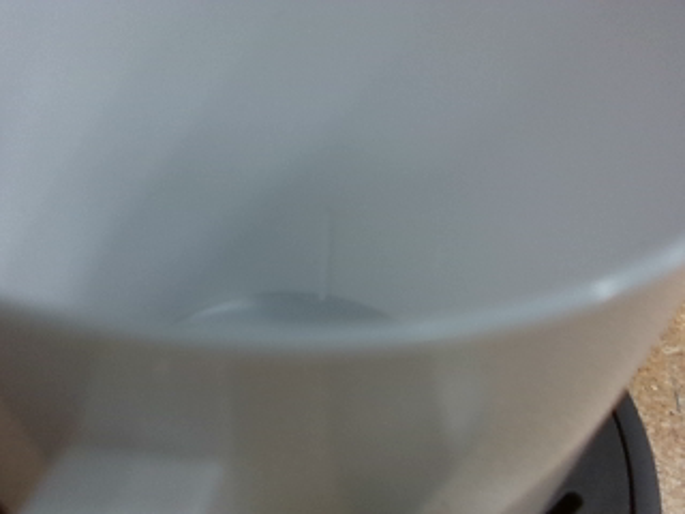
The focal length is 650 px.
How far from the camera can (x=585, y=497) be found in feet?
0.360

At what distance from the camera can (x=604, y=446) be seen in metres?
0.116

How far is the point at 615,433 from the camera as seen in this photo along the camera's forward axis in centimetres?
11.8

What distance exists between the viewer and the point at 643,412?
160mm

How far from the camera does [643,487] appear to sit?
0.111 m

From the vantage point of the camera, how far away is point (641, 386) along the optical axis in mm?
165
